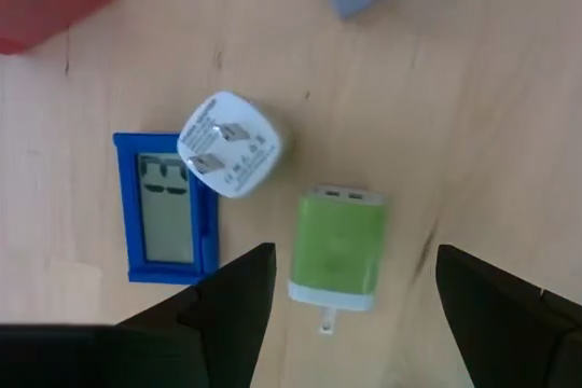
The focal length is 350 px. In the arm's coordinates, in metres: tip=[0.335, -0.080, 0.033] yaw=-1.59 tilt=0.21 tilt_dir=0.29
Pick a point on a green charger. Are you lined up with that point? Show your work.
Green charger: pixel (338, 247)
Going straight down, the gripper lands at: (353, 245)
Gap right in the image ≈ -0.005 m
Gap up in the image ≈ -0.001 m
Image right, in the arm's axes = (cos(yaw), sin(yaw)) = (cos(-1.59), sin(-1.59)) = (-0.019, -1.000)
Image up, in the arm's axes = (-sin(yaw), cos(yaw)) = (1.000, -0.019)
Move = gap right · image right + gap up · image up = -0.005 · (-0.019, -1.000) + (-0.001) · (1.000, -0.019) = (-0.001, 0.005) m
Goal = tip + move = (0.335, -0.080) + (-0.001, 0.005) = (0.334, -0.075) m
Distance to move = √((-0.001)² + 0.005²) = 0.005 m
Lined up (within 0.02 m)? 0.005 < 0.02, so yes
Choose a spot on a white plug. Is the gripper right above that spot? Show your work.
White plug: pixel (230, 144)
Going straight down, the gripper lands at: (353, 245)
Gap right in the image ≈ -0.040 m
Gap up in the image ≈ 0.035 m
Image right, in the arm's axes = (cos(yaw), sin(yaw)) = (cos(-1.59), sin(-1.59)) = (-0.019, -1.000)
Image up, in the arm's axes = (-sin(yaw), cos(yaw)) = (1.000, -0.019)
Move = gap right · image right + gap up · image up = -0.040 · (-0.019, -1.000) + 0.035 · (1.000, -0.019) = (0.036, 0.039) m
Goal = tip + move = (0.335, -0.080) + (0.036, 0.039) = (0.371, -0.041) m
Distance to move = √(0.036² + 0.039²) = 0.053 m
Lined up (within 0.02 m)? 0.053 ≥ 0.02, so no
